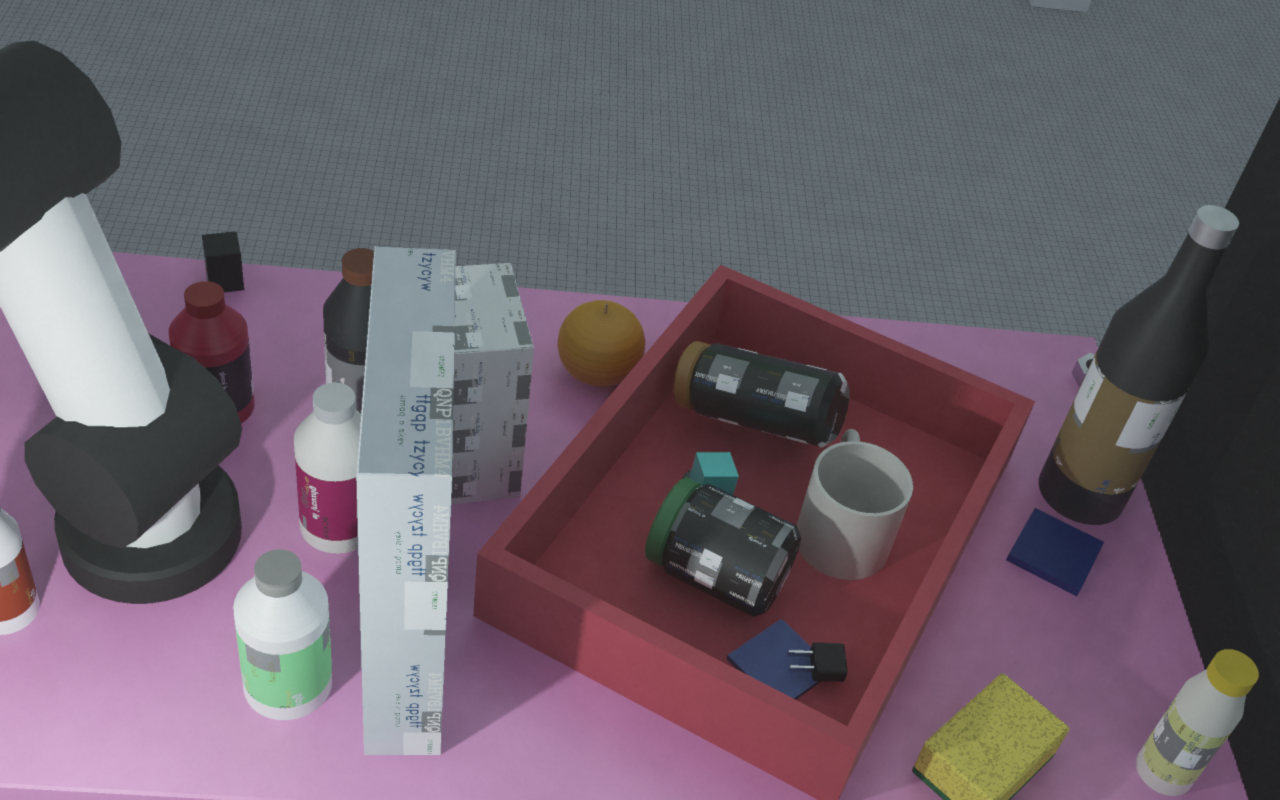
**What is the depth value of the sponge at x=990, y=745? Reply in plain English.**
Estimated at 103.0 cm.

**For this image, determine the depth of the spot at pixel x=190, y=452. Reply in plain English.**
The depth is 102.5 cm.

**Judging from the image, how far is the sponge at x=990, y=745 from the mug at x=860, y=488? Reply in plain English.**
~24.9 cm

**Would you say the plug at x=823, y=662 lies more than 70 cm from where the camera is?**
Yes.

**depth from camera for the mug at x=860, y=488
Reply in plain English.**
Roughly 119.9 cm.

**Using depth, how far is the plug at x=823, y=662 from the tile at x=775, y=661? Reply in plain English.**
~3.7 cm

**Estimate the distance from the camera to the tile at x=775, y=661. Reply in plain English.**
I'd say 109.6 cm.

